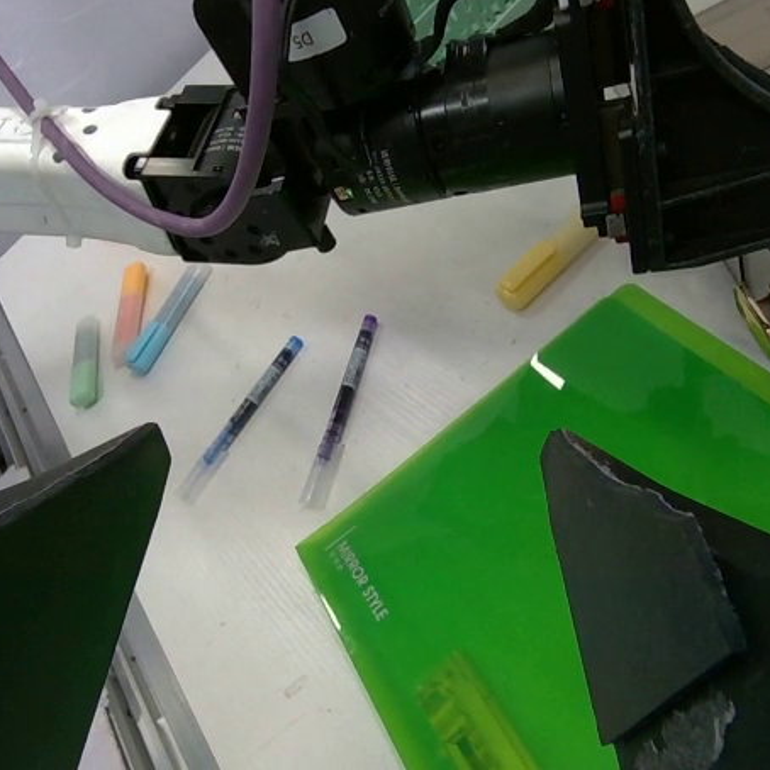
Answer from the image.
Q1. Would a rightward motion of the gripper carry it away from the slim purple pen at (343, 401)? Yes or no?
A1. yes

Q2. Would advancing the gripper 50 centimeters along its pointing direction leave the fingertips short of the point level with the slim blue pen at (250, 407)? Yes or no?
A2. no

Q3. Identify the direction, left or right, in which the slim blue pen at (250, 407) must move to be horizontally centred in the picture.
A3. right

